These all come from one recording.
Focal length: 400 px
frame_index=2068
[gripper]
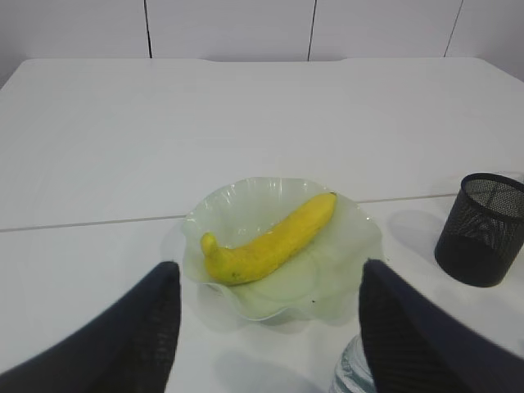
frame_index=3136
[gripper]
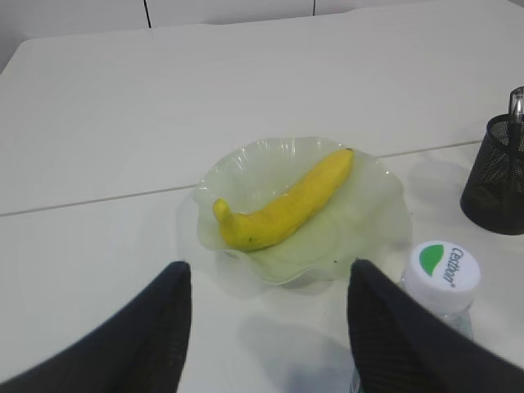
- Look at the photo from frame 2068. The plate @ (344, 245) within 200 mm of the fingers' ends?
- No.
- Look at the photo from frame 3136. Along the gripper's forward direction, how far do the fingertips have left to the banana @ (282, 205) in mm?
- 288 mm ahead.
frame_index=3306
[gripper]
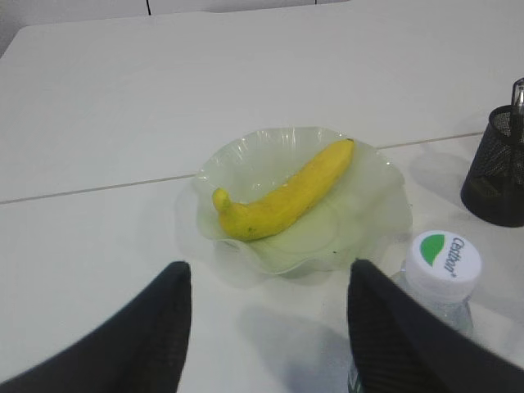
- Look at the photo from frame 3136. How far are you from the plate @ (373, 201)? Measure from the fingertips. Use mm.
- approx 341 mm
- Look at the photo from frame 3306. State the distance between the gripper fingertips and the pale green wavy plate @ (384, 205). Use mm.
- That's about 315 mm.
